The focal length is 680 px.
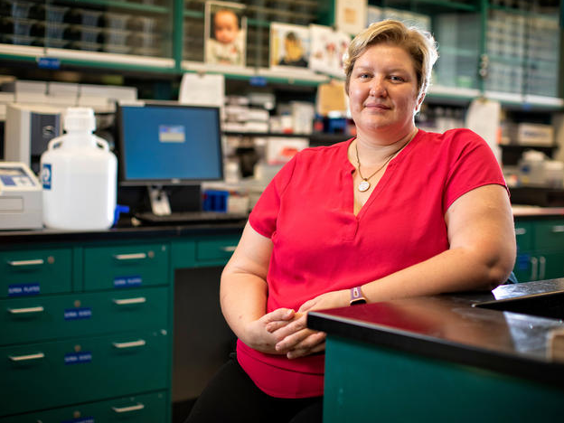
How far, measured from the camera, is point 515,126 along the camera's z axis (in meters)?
5.85

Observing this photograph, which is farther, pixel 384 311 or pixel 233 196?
pixel 233 196

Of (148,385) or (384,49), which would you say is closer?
(384,49)

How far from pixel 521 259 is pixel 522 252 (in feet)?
0.15

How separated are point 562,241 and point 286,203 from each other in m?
3.42

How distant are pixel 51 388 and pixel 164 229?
2.47ft

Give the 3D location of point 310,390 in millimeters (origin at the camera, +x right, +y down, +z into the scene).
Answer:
(62, 387, 1473)

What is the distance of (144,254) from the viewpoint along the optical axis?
2786 mm

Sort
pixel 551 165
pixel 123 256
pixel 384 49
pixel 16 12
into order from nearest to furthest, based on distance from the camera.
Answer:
pixel 384 49, pixel 123 256, pixel 16 12, pixel 551 165

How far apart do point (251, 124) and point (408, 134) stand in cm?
255

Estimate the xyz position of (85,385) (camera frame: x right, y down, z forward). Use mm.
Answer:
(-769, 681, 2647)

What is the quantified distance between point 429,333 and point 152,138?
2443 millimetres

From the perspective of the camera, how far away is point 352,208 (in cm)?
160

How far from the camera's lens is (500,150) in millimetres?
5845

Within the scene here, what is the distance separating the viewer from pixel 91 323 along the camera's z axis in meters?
2.67

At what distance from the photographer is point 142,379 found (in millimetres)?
2811

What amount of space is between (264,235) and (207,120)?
5.72 ft

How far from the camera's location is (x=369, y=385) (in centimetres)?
105

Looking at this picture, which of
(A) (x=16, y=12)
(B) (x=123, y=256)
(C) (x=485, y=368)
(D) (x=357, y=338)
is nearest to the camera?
(C) (x=485, y=368)

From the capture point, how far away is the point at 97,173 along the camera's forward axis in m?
2.62

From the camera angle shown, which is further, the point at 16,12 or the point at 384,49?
the point at 16,12

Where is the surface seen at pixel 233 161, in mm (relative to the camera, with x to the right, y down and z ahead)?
(-302, -313, 4231)

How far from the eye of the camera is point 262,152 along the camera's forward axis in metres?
4.30
